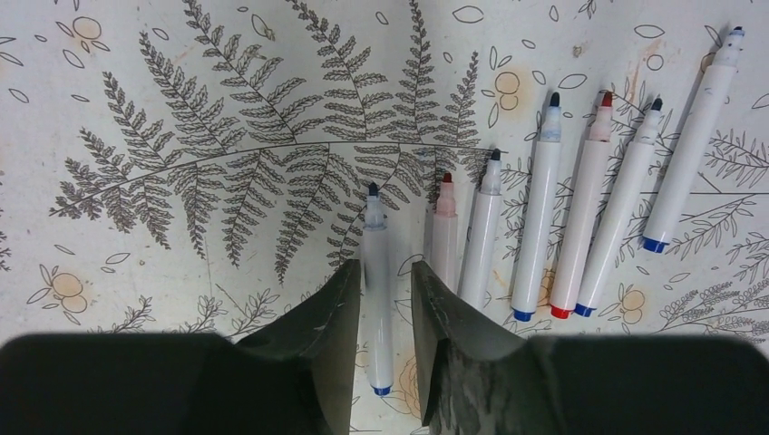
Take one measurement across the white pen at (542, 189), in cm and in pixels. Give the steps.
Actual span ≈ 8.7 cm
Endpoints: (522, 320), (557, 93)
Span in the image = √((557 - 522)² + (320 - 93)²) = 230 px
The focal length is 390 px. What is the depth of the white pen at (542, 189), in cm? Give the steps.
Depth = focal length × actual span / span in the image = 390 × 8.7 / 230 = 14.8 cm
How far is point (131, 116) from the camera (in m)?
0.13
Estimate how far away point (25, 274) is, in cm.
14.2
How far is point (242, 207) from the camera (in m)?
0.14
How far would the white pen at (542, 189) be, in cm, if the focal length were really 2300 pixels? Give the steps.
Depth = focal length × actual span / span in the image = 2300 × 8.7 / 230 = 87.0 cm
